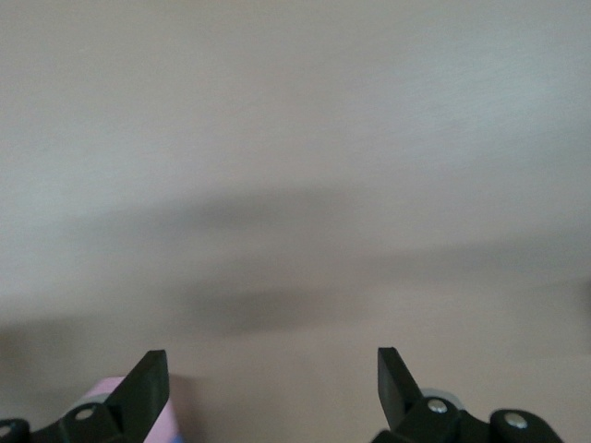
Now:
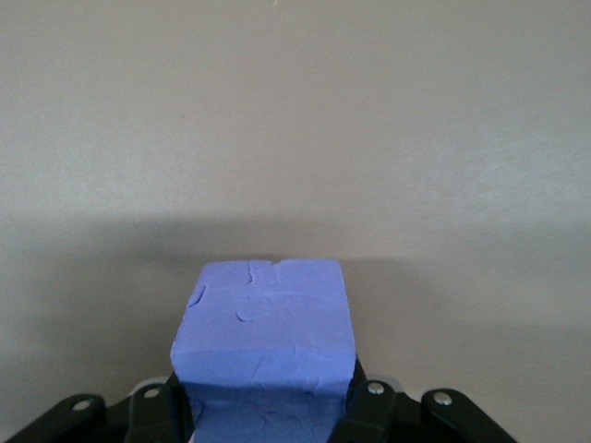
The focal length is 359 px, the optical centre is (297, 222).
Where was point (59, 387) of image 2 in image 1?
[13, 361]
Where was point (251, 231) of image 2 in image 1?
[111, 225]
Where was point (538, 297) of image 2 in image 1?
[313, 234]
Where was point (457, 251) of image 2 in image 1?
[251, 212]
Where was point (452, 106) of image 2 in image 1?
[223, 106]
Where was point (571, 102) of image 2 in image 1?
[303, 88]
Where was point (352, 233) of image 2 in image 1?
[178, 213]
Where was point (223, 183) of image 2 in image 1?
[83, 194]
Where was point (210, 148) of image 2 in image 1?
[66, 170]
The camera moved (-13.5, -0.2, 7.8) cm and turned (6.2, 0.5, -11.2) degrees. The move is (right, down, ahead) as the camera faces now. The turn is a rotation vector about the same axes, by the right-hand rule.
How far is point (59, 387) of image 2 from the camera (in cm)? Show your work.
Same point in image 1: (13, 361)
Lens distortion: small
Corrected for the turn = (13, 361) rotated by (-6.2, -0.5, 11.2) degrees = (-31, 346)
Disparity in x = -31 − 59 = -90 px
Pixels from centre = -31 − 297 = -328 px
Depth = (focal length × move right − pixels from centre × move ahead) ÷ disparity = (359 × (-13.5) − (-328) × 7.8) ÷ (-90) = (-4846.5 − (-2558.4)) ÷ (-90) = -2288.1 ÷ (-90) = 25.4 cm
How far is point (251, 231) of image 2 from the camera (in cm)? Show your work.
Same point in image 1: (111, 225)
Lens distortion: small
Corrected for the turn = (111, 225) rotated by (-6.2, -0.5, 11.2) degrees = (106, 227)
Disparity in x = 106 − 251 = -145 px
Pixels from centre = 106 − 297 = -191 px
Depth = (focal length × move right − pixels from centre × move ahead) ÷ disparity = (359 × (-13.5) − (-191) × 7.8) ÷ (-145) = (-4846.5 − (-1489.8)) ÷ (-145) = -3356.7 ÷ (-145) = 23.1 cm
